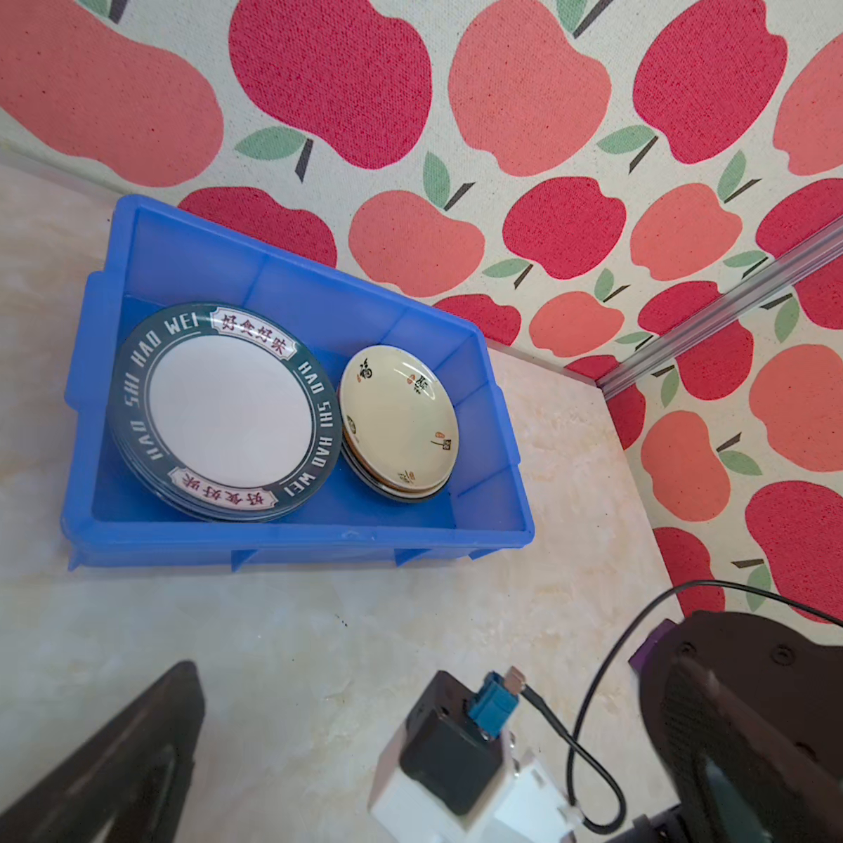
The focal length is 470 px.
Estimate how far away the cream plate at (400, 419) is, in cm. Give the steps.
Physical size ≈ 15.3 cm
Edge pixels: (370, 347), (426, 491)
Apparent size = √((426 - 370)² + (491 - 347)²) = 155 px
Distance = focal length × physical size / apparent size = 470 × 15.3 / 155 = 46.4 cm
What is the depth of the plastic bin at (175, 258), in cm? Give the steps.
Physical size ≈ 37.3 cm
Edge pixels: (68, 381), (496, 385)
Apparent size = √((496 - 68)² + (385 - 381)²) = 428 px
Distance = focal length × physical size / apparent size = 470 × 37.3 / 428 = 41.0 cm
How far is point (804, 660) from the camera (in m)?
0.142
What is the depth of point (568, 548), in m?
0.632
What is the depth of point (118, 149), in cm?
44.3
